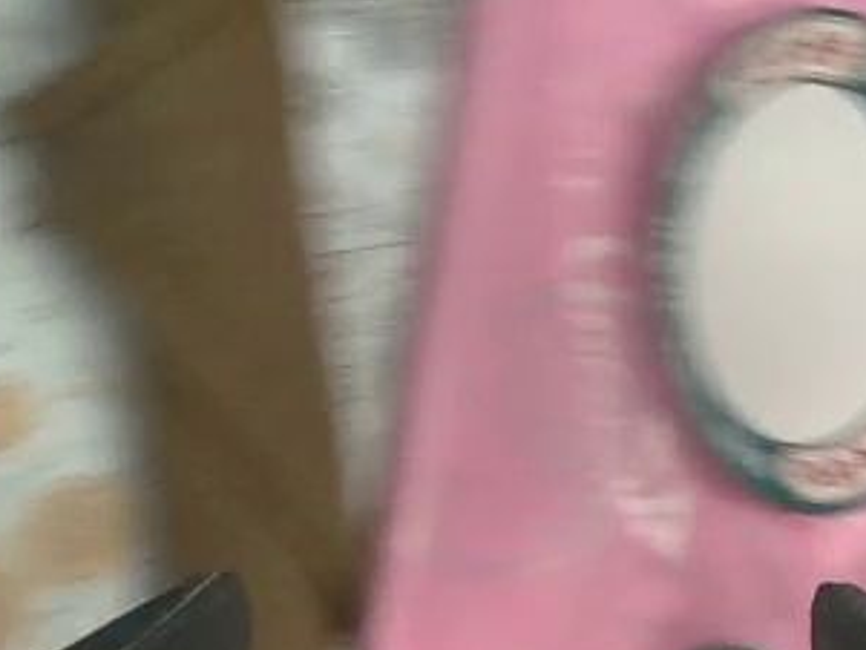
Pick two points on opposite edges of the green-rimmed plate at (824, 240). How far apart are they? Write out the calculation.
Actual size ≈ 19.5 cm
Edge pixels: (822, 10), (822, 510)
Apparent size = 510 − 10 = 500 px
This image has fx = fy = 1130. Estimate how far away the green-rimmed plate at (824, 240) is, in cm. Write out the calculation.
Depth = focal length × actual size / apparent size = 1130 × 19.5 / 500 = 44.1 cm
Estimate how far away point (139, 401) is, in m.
0.318
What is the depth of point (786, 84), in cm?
43.4
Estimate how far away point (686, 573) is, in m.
0.442
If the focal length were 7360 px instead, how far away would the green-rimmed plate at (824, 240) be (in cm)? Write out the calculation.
Depth = focal length × actual size / apparent size = 7360 × 19.5 / 500 = 287.0 cm
